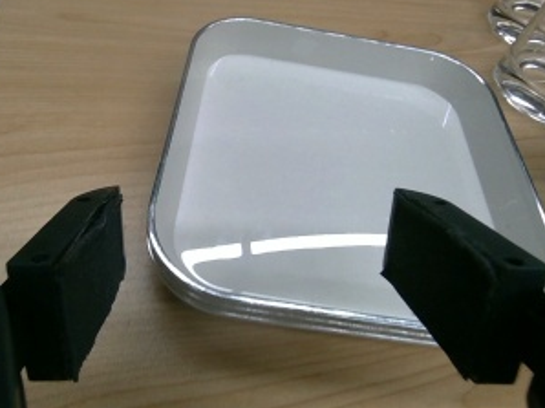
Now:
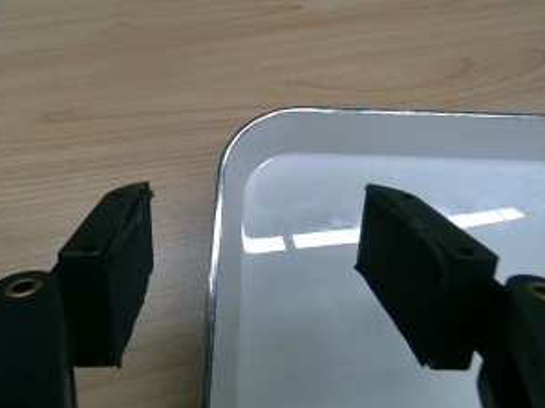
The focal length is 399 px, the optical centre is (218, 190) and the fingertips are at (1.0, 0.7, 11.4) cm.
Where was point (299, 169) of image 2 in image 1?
[247, 69]
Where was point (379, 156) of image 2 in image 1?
[307, 68]
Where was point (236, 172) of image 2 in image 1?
[199, 64]
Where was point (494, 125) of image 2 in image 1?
[388, 52]
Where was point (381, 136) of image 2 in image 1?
[308, 50]
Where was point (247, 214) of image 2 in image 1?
[206, 98]
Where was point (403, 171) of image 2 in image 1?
[323, 80]
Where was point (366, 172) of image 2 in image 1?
[296, 79]
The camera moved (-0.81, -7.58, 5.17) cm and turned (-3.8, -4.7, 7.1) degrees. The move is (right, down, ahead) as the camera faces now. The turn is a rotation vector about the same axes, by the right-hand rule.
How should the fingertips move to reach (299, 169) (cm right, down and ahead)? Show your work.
In image 1: (247, 69)
Lens distortion: small
With the camera's turn undone = (247, 69) rotated by (3.8, 4.7, -7.1) degrees = (264, 34)
Parallax in y = 34 - 169 = -135 px
Pixels from centre = 34 - 190 = -156 px
Depth = (focal length · move down - pixels from centre · move ahead) / parallax = (399 · (-7.58) - (-156) · 5.17) / (-135) = (-3024.42 - (-806.52)) / (-135) = -2217.9 / (-135) = 16.4 cm
Right of the camera = (x - centre x) · depth / focal length = (299 - 218) · 16.4 / 399 = 3.3 cm
Down from the camera = (y - centre y) · depth / focal length = (169 - 190) · 16.4 / 399 = -0.9 cm
From the fingertips = (right, down, depth) - fingertips = (3.3, -0.9, 16.4) - (1.0, 0.7, 11.4) = (2.3, -1.6, 5.0) cm
Between the fingers? no
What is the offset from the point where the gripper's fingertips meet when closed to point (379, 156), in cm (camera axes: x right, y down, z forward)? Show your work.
In image 1: (307, 68)
Lens distortion: small
With the camera's turn undone = (307, 68) rotated by (3.8, 4.7, -7.1) degrees = (326, 23)
Parallax in y = 23 - 156 = -133 px
Pixels from centre = 23 - 190 = -167 px
Depth = (focal length · move down - pixels from centre · move ahead) / parallax = (399 · (-7.58) - (-167) · 5.17) / (-133) = (-3024.42 - (-863.39)) / (-133) = -2161.03 / (-133) = 16.2 cm
Right of the camera = (x - centre x) · depth / focal length = (379 - 218) · 16.2 / 399 = 6.5 cm
Down from the camera = (y - centre y) · depth / focal length = (156 - 190) · 16.2 / 399 = -1.4 cm
From the fingertips = (right, down, depth) - fingertips = (6.5, -1.4, 16.2) - (1.0, 0.7, 11.4) = (5.5, -2.1, 4.8) cm
Between the fingers? no
